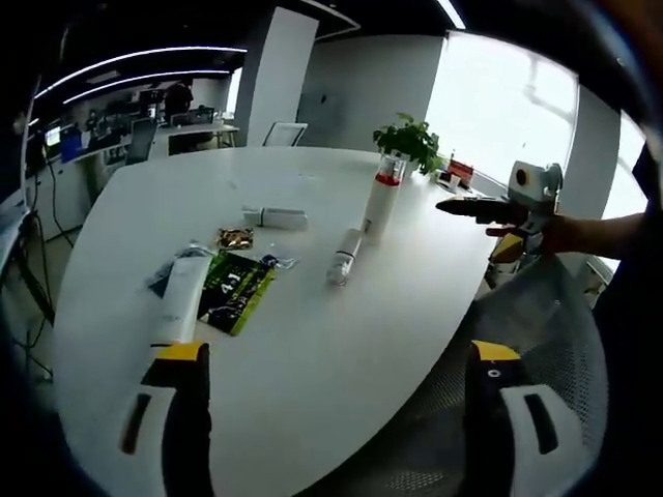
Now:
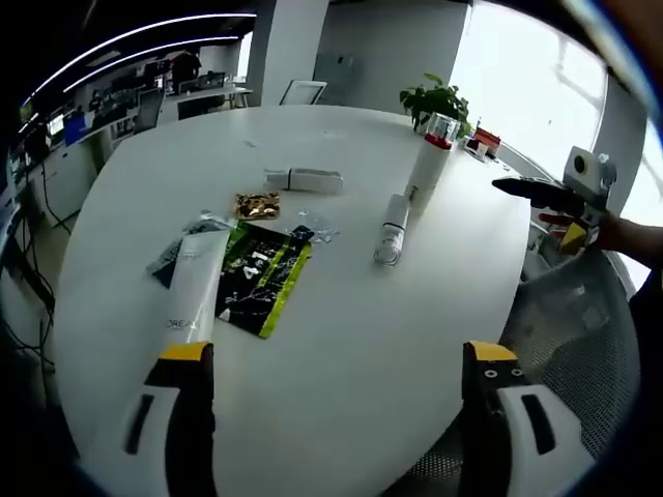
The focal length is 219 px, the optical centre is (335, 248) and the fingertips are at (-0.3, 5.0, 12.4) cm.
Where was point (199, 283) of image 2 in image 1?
[186, 295]
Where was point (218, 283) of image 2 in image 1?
[200, 295]
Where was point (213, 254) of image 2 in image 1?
[198, 274]
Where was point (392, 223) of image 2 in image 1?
[343, 251]
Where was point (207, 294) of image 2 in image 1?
[192, 303]
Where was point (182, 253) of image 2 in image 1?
[174, 272]
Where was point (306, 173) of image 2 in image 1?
[276, 212]
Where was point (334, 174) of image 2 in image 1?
[300, 213]
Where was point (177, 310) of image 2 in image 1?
[168, 315]
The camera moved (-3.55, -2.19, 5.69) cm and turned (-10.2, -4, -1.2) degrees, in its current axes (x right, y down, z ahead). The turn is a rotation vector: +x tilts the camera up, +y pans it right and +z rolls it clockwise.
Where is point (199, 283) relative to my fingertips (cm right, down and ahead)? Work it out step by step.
In image 1: (186, 295)
Lens distortion: too large to triangulate
Depth by eye ≈ 16.4 cm
Right of the camera ≈ -11.9 cm
Down from the camera ≈ 3.1 cm
From the fingertips = (right, down, depth) − fingertips = (-11.9, 3.1, 16.4) − (-0.3, 5.0, 12.4) = (-11.6, -1.9, 4.0) cm
Between the fingers? no
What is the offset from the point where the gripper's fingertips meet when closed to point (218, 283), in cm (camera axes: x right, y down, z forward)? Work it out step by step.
In image 1: (200, 295)
Lens distortion: too large to triangulate
Depth by eye ≈ 18.1 cm
Right of the camera ≈ -10.9 cm
Down from the camera ≈ 3.2 cm
From the fingertips = (right, down, depth) − fingertips = (-10.9, 3.2, 18.1) − (-0.3, 5.0, 12.4) = (-10.6, -1.8, 5.7) cm
Between the fingers? no
